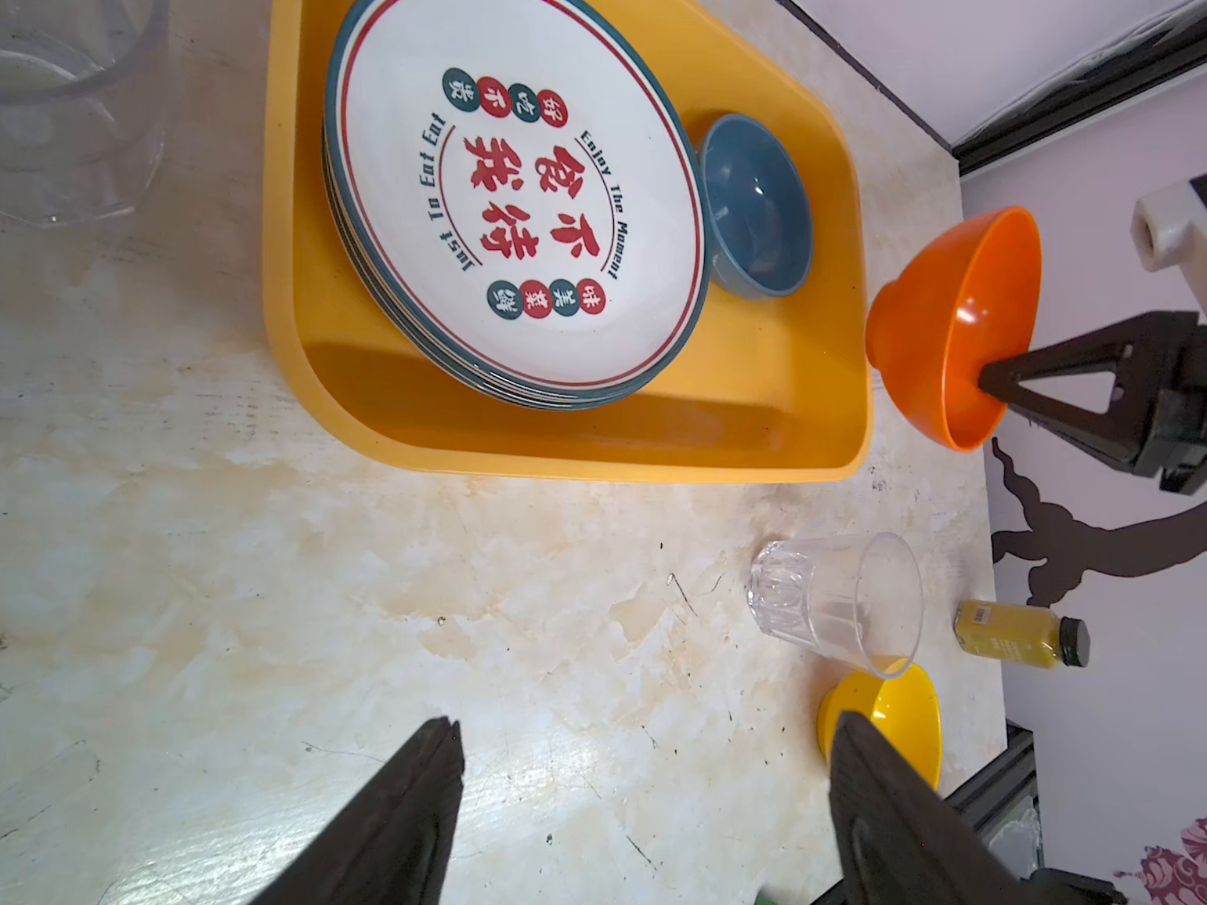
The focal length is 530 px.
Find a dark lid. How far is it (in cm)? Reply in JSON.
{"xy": [1073, 628], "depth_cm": 49.6}
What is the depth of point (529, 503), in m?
0.283
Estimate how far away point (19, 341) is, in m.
0.176
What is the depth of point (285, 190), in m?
0.162
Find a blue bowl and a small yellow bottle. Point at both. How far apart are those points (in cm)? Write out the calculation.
Blue bowl: at (754, 190), depth ≈ 39.5 cm
Small yellow bottle: at (1005, 631), depth ≈ 53.3 cm
Offset in the image plane ≈ 45.6 cm
Depth offset = 53.3 - 39.5 = 13.8 cm
Total distance = sqrt(offset in the image plane^2 + depth offset^2) = sqrt(45.6^2 + 13.8^2) = 47.6 cm
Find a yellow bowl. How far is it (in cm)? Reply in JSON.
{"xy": [901, 703], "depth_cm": 42.1}
